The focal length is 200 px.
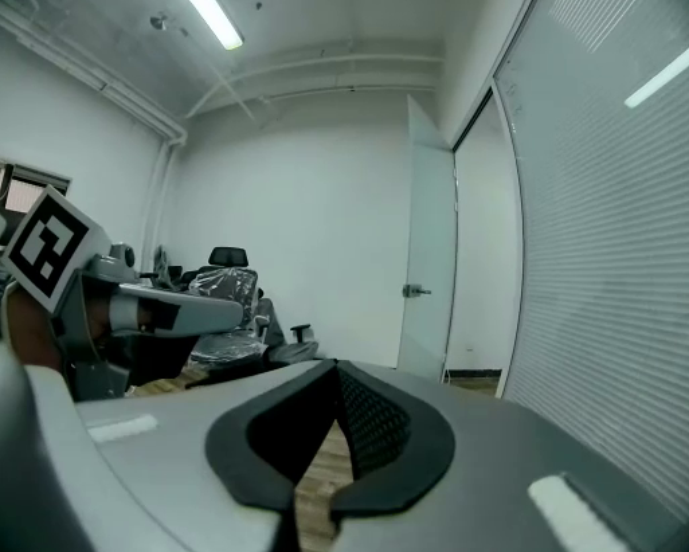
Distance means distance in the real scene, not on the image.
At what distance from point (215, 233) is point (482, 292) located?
2.867m

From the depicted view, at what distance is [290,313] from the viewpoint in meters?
1.961

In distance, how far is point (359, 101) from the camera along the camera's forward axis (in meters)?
1.855

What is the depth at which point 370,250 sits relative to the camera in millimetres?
1875

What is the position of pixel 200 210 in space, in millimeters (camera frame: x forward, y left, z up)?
(2073, 1747, 788)

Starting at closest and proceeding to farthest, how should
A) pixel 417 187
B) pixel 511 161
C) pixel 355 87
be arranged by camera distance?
pixel 511 161, pixel 417 187, pixel 355 87

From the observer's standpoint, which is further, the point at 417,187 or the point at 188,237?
the point at 188,237

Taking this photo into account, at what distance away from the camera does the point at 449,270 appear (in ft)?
5.050

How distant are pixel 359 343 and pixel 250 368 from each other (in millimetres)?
1022

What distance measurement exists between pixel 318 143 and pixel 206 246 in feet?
5.703

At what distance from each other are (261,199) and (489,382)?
312.2 cm

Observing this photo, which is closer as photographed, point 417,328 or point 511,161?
point 511,161

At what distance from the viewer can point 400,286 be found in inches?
72.67

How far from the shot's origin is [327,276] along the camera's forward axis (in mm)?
1919

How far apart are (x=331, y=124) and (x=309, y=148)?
380 mm

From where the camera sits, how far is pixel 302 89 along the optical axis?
173.0 centimetres

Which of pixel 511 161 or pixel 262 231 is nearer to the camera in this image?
pixel 511 161

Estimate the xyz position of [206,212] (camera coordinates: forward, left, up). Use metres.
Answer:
(2.065, 1.652, 0.743)

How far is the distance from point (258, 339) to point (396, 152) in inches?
83.25

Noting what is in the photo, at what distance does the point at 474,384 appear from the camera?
1.769 m

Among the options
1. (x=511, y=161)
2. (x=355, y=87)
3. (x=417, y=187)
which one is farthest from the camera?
(x=355, y=87)

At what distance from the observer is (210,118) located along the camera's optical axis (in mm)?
2076

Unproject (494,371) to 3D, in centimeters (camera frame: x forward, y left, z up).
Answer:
(178.6, -160.3, -103.2)
